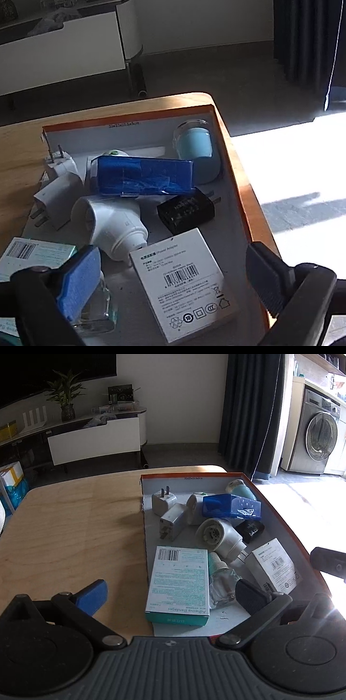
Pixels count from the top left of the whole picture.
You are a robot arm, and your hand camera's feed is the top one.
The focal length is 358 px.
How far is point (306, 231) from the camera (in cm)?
80.4
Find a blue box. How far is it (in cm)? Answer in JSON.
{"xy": [143, 176], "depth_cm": 31.3}
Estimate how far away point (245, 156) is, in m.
1.066
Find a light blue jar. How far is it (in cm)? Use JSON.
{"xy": [194, 140], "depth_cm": 37.7}
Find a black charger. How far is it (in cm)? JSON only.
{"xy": [187, 210], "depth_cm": 33.7}
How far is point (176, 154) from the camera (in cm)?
43.2
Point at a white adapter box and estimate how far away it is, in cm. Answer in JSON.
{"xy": [184, 289], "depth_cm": 25.2}
